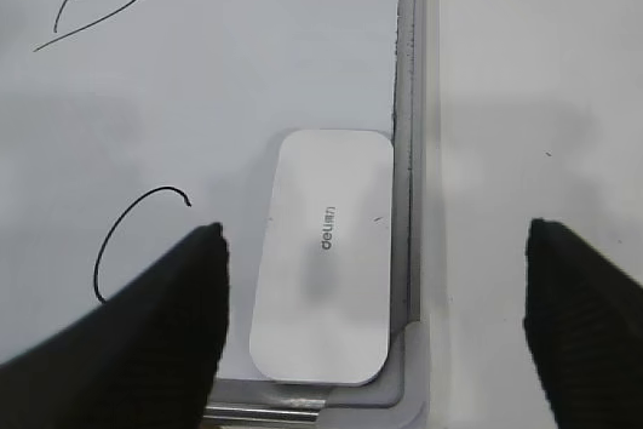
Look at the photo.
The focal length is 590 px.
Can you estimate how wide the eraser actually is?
6.2 cm or so.

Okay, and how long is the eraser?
13.2 cm, roughly.

